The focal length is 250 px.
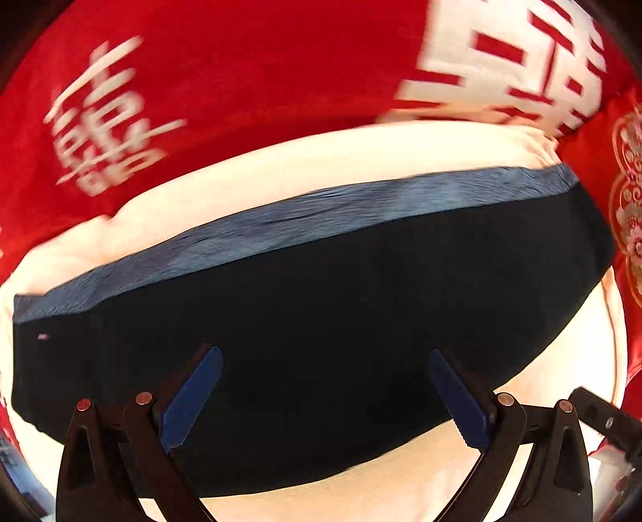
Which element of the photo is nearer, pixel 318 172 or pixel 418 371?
pixel 418 371

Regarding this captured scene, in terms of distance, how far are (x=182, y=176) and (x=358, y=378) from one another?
192 mm

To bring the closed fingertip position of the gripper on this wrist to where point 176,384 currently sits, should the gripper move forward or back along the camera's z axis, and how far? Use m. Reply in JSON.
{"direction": "back", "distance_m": 0.059}

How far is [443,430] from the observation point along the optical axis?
116mm

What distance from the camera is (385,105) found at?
0.161 meters

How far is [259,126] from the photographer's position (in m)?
0.158

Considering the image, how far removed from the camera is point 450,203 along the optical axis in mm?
159

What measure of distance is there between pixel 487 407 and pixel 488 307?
0.099m

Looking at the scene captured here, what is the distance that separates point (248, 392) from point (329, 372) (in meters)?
0.049

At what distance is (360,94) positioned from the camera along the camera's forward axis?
0.147m

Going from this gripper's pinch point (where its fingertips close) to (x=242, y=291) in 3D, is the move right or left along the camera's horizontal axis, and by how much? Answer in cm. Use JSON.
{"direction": "left", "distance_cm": 5.0}

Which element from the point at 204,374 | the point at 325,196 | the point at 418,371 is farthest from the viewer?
the point at 325,196

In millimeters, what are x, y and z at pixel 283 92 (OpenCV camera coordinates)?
(-28, -122, 133)

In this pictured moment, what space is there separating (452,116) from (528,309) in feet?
0.598

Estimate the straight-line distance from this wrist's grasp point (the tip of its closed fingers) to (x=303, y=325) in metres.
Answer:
0.016

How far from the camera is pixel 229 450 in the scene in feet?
0.376

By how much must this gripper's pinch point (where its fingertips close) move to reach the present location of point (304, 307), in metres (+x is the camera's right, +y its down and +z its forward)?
(-0.011, -0.015, 0.012)

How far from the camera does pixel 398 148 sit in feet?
0.541

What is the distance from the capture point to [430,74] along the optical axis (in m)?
0.129

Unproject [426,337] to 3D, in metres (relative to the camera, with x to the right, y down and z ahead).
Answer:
(0.060, 0.037, 0.133)

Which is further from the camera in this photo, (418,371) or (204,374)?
(418,371)

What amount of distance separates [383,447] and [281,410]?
0.207ft

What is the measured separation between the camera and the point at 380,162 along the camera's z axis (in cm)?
16.3

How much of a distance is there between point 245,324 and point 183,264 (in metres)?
0.066

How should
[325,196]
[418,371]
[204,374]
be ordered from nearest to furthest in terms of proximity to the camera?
[204,374]
[418,371]
[325,196]

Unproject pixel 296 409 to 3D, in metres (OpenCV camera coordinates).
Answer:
(-0.016, 0.076, 0.123)

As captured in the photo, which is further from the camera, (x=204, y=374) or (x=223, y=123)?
(x=223, y=123)
